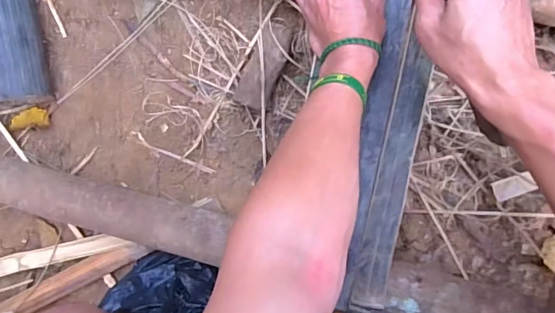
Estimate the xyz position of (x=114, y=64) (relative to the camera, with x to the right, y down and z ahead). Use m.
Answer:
(-0.246, -0.138, 0.641)

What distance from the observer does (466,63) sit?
352 millimetres

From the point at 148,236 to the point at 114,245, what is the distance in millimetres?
109

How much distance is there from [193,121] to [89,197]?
0.174 m

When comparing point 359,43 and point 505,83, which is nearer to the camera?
point 505,83

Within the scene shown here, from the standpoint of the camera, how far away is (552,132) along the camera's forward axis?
0.324 meters

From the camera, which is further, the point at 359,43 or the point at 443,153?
the point at 443,153

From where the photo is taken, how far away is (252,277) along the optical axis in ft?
0.909

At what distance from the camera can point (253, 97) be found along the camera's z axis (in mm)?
583

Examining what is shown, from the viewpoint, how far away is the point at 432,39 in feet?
1.206

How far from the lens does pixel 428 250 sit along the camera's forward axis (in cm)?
62.3

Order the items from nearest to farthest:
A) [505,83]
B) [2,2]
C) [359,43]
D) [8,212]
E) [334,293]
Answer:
[334,293] → [505,83] → [359,43] → [2,2] → [8,212]

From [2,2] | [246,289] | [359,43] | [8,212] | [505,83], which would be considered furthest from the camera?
[8,212]

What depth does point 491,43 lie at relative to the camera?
341mm

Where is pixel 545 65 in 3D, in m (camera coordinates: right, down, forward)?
(0.331, -0.116, 0.594)

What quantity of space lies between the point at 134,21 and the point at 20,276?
1.400ft

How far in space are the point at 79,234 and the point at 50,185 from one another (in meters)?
0.114

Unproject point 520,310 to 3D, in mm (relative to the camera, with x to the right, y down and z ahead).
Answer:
(252, 159, 523)

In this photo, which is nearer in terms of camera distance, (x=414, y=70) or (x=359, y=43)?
(x=359, y=43)

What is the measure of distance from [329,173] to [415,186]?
11.78 inches

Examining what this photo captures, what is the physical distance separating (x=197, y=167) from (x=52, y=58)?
282 millimetres

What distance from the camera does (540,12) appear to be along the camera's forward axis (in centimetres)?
50.7

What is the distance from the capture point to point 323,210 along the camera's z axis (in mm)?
326
